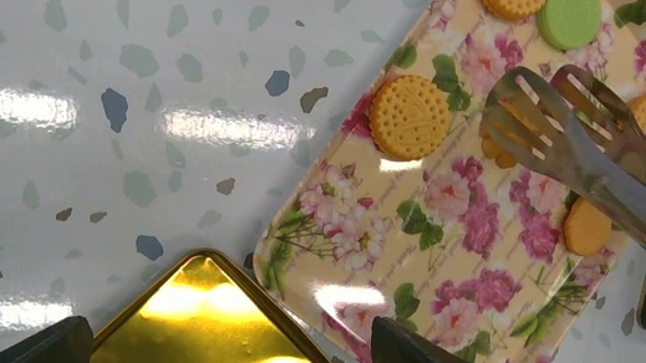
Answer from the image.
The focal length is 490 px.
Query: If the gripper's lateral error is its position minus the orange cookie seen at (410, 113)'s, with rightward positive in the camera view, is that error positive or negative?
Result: negative
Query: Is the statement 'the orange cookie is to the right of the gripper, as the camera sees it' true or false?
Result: true
